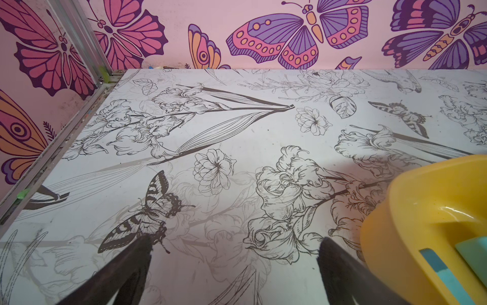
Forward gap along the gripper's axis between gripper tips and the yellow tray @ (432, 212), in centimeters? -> ~7.2 cm
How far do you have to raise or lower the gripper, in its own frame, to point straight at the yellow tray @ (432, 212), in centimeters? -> down: 5.0 cm
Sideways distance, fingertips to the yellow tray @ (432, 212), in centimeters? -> right: 20.7 cm
